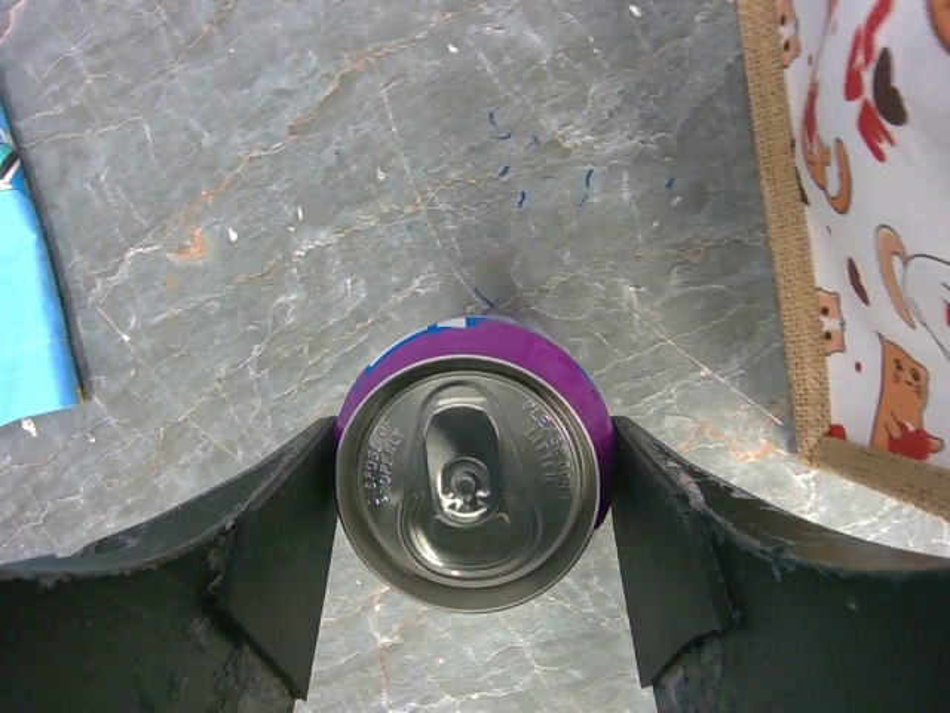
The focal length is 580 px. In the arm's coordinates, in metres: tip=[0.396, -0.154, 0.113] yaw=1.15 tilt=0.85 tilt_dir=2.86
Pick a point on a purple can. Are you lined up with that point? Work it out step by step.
Purple can: at (469, 476)
Where the gripper would land if lowered straight down: (474, 430)
Offset right in the picture: about 0.005 m
Offset up in the picture: about -0.003 m
Picture right, in the arm's axes = (cos(yaw), sin(yaw)) = (cos(1.15), sin(1.15)) = (0.408, 0.913)
Picture up, in the arm's axes = (-sin(yaw), cos(yaw)) = (-0.913, 0.408)
Move = offset right * picture right + offset up * picture up = 0.005 * (0.408, 0.913) + (-0.003) * (-0.913, 0.408) = (0.005, 0.003) m
New position = tip + move = (0.396, -0.154) + (0.005, 0.003) = (0.401, -0.151) m
Distance to move = sqrt(0.005^2 + 0.003^2) = 0.006 m
Lined up (within 0.02 m)? 0.006 < 0.02, so yes
